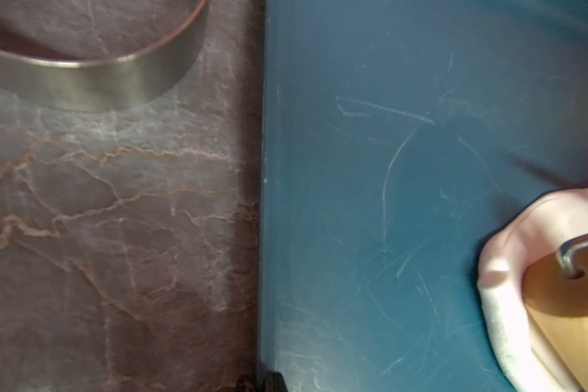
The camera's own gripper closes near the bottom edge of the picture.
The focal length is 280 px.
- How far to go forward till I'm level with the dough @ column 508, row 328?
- Approx. 0.027 metres.
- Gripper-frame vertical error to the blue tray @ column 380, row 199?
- You'd move 0.048 metres up.
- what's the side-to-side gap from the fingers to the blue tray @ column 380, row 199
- Just about 0.049 metres to the right.
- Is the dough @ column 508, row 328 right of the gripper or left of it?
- The dough @ column 508, row 328? right.
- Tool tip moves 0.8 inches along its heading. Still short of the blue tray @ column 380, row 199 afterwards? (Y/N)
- Y
